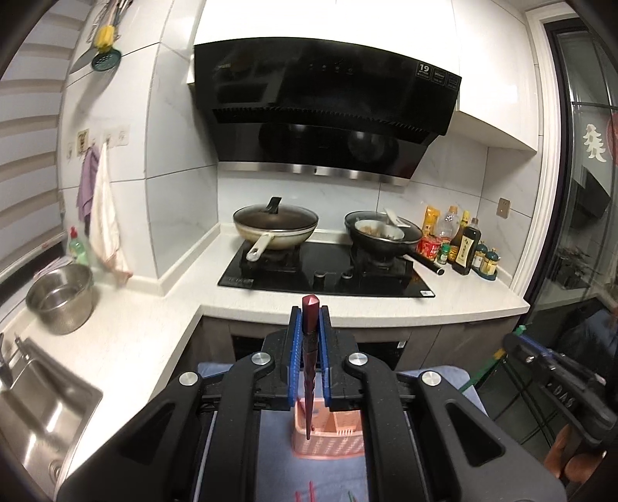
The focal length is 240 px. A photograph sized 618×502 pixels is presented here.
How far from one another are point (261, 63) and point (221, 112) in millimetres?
262

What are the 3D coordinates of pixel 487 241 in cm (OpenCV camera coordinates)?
(100.2, -5.0, 106.4)

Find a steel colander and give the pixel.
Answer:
(62, 297)

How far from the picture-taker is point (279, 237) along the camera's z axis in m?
0.781

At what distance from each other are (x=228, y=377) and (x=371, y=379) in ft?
0.148

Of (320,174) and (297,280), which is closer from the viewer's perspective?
(297,280)

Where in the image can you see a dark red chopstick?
(309,359)

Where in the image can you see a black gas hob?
(328, 270)

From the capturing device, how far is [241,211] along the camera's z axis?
896mm

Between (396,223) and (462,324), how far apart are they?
459 mm

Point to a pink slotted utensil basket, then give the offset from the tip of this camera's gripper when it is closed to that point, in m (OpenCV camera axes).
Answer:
(331, 436), offset (0.032, 0.228, 0.129)

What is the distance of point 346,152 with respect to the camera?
932mm

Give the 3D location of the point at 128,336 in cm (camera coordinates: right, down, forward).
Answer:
(-46.8, 22.1, 45.4)

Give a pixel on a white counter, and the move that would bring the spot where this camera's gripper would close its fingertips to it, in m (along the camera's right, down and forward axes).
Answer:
[270,301], offset (-0.118, 0.118, 0.565)

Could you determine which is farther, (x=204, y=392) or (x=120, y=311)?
(x=120, y=311)

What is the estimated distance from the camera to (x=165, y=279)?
25.40 inches

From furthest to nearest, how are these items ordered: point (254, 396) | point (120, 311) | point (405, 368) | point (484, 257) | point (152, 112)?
1. point (484, 257)
2. point (405, 368)
3. point (120, 311)
4. point (152, 112)
5. point (254, 396)

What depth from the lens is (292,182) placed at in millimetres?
1096

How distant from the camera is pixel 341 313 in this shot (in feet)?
2.211

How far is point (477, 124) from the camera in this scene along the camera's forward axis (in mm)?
674

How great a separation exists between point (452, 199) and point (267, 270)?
41.24 inches

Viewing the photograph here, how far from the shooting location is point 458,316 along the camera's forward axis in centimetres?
68.8
